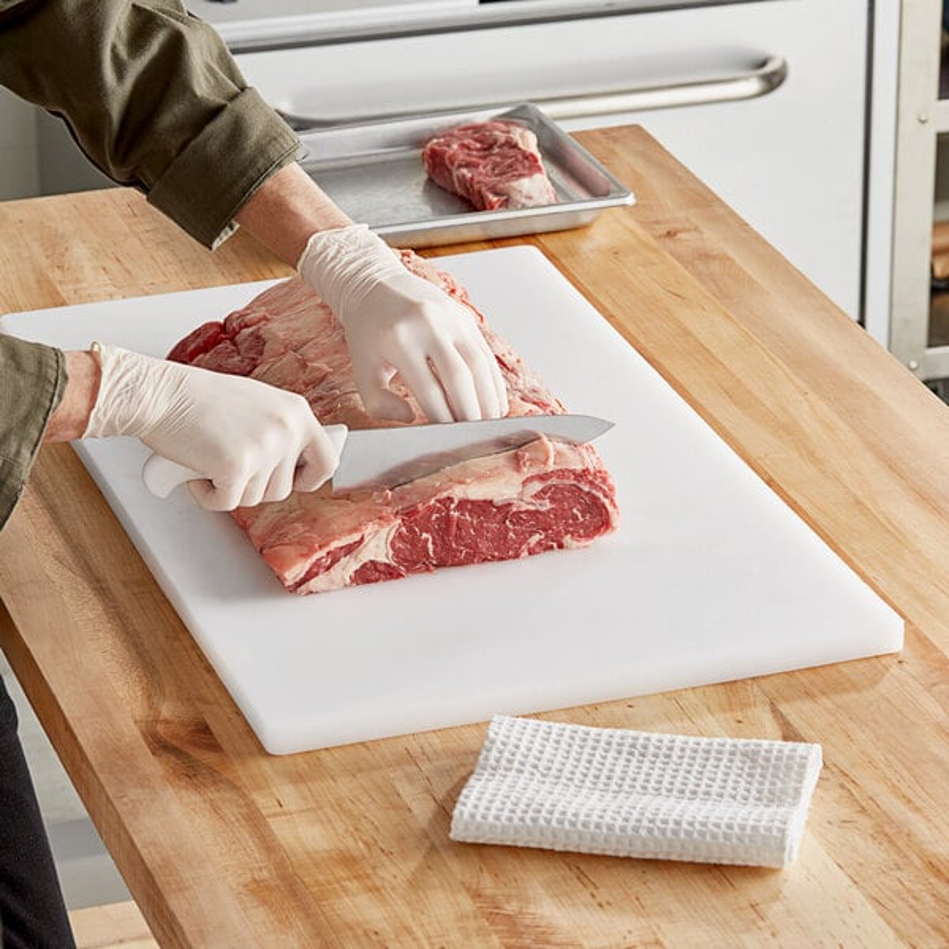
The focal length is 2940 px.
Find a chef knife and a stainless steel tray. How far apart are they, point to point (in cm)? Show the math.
Chef knife: at (412, 449), depth ≈ 234.7 cm
Stainless steel tray: at (432, 211), depth ≈ 292.5 cm
Difference across the image ≈ 24.2 cm
Depth difference = 292.5 - 234.7 = 57.8 cm
Total distance = √(difference across the image² + depth difference²) = √(24.2² + 57.8²) = 62.7 cm
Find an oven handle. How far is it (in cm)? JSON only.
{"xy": [616, 98], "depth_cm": 364.4}
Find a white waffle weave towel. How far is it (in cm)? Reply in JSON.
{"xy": [638, 793], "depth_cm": 207.2}
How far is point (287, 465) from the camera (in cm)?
226.7
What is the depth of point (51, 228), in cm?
291.2
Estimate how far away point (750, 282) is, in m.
2.778
